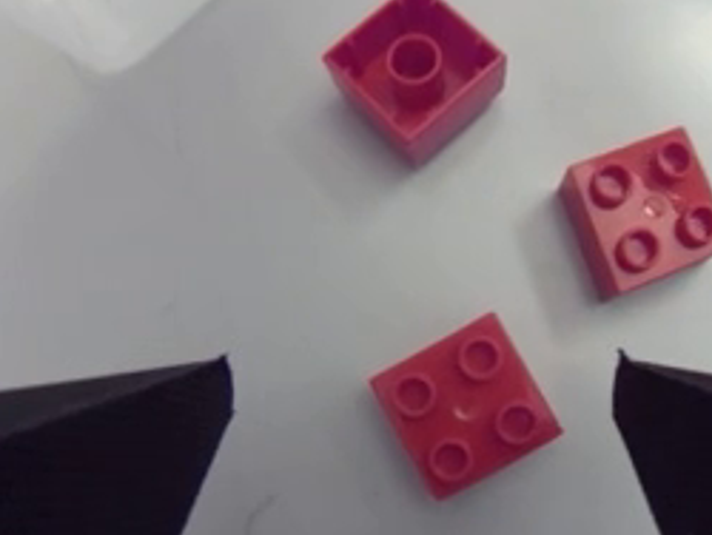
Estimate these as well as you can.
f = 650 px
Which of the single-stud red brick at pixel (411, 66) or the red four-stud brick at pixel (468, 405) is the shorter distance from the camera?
The red four-stud brick
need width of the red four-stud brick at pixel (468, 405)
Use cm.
3.2 cm
